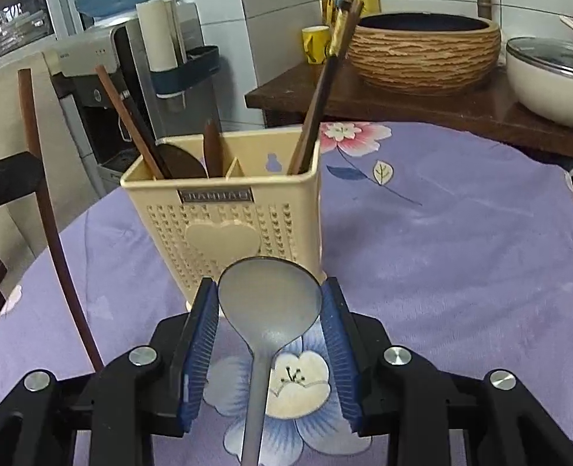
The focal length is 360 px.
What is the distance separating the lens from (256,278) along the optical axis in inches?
5.12

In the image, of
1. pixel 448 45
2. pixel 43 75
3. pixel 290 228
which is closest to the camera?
pixel 290 228

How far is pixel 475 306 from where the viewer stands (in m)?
0.287

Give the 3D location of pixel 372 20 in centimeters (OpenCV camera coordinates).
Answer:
(23.3, -54.4, 80.7)

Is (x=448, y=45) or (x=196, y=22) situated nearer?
(x=448, y=45)

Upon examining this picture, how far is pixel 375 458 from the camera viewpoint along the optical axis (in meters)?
0.213

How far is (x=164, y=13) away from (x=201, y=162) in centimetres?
56.5

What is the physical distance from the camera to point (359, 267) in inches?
14.03

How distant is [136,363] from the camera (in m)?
0.075

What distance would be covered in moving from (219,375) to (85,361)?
13.8cm

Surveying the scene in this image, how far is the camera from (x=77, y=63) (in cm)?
75.4

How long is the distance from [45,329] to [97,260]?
116 millimetres

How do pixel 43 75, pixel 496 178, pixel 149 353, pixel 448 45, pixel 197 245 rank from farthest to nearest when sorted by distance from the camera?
pixel 43 75 > pixel 448 45 > pixel 496 178 > pixel 197 245 > pixel 149 353

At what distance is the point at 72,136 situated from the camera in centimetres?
94.6

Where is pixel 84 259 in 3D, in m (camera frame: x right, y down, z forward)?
(-0.259, 0.039, 0.416)

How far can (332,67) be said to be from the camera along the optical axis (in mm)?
225

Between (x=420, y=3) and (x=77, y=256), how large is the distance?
3.514 feet

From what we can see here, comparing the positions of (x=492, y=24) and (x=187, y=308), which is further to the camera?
(x=492, y=24)

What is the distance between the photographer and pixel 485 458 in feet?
0.183

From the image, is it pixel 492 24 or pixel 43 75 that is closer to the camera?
pixel 492 24

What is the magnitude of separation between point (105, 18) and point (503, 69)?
1067 millimetres

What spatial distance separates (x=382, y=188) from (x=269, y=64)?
0.618 meters

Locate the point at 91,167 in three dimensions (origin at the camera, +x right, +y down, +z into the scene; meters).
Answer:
(-0.625, -0.199, 1.027)
